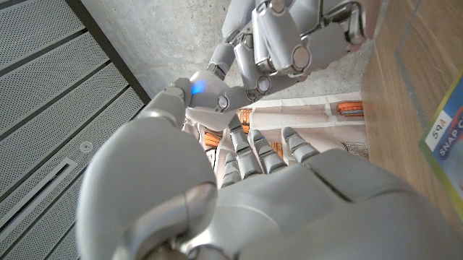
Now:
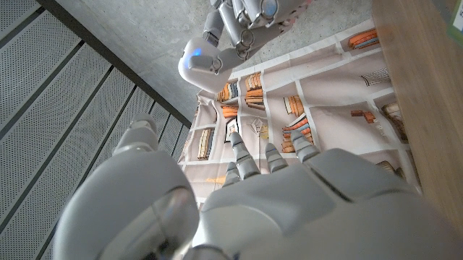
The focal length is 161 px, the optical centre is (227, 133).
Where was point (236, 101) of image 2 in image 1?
[221, 131]
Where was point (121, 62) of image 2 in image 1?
[120, 59]
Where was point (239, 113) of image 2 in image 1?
[221, 144]
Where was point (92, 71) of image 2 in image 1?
[85, 60]
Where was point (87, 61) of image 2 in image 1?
[86, 48]
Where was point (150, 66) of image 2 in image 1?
[148, 72]
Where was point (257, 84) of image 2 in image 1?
[245, 120]
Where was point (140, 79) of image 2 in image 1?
[135, 80]
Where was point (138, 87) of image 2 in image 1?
[131, 88]
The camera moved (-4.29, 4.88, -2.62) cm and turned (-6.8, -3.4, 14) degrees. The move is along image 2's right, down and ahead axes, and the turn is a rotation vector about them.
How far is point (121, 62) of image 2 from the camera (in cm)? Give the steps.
Same point in image 1: (120, 59)
Lens distortion: small, but non-square pixels can throw off triangulation
Estimated depth ≈ 122.8 cm
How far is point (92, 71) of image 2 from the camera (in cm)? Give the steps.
Same point in image 1: (85, 60)
Lens distortion: small, but non-square pixels can throw off triangulation
Estimated depth ≈ 106.9 cm
